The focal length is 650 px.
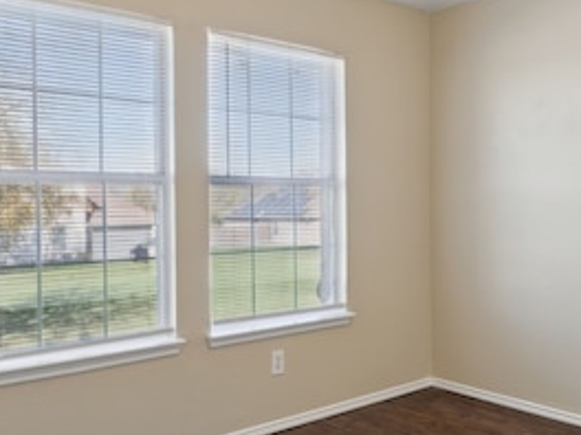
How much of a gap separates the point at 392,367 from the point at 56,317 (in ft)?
6.90

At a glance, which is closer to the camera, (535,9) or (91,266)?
(91,266)

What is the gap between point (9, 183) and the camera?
2.76m

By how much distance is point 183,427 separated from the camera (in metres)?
3.19

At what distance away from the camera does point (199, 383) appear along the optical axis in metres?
3.24

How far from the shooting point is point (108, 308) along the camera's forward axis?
3.04 m

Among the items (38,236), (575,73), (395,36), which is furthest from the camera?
(395,36)

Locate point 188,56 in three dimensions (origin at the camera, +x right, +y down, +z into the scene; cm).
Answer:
(-48, -78, 316)

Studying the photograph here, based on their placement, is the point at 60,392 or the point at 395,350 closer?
the point at 60,392

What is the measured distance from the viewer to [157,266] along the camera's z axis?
3.18 metres

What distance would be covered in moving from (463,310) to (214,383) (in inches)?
66.4

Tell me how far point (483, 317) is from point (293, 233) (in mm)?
1311

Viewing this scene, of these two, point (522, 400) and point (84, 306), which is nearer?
point (84, 306)

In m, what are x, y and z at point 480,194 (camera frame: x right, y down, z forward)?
(1.19, -0.14, 3.93)

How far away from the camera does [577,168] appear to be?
11.2 feet

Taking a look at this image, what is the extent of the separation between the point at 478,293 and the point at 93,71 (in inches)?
100

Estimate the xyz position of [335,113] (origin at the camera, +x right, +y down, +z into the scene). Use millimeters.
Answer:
(279, -621, 3831)

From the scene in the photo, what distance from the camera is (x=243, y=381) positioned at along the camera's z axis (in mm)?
3388

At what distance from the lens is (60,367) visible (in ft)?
9.21

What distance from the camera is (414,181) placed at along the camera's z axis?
4169 mm

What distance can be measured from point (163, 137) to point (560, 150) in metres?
2.13

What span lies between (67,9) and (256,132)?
3.59 ft

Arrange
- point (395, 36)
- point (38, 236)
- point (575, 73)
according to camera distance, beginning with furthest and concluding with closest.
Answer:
point (395, 36), point (575, 73), point (38, 236)
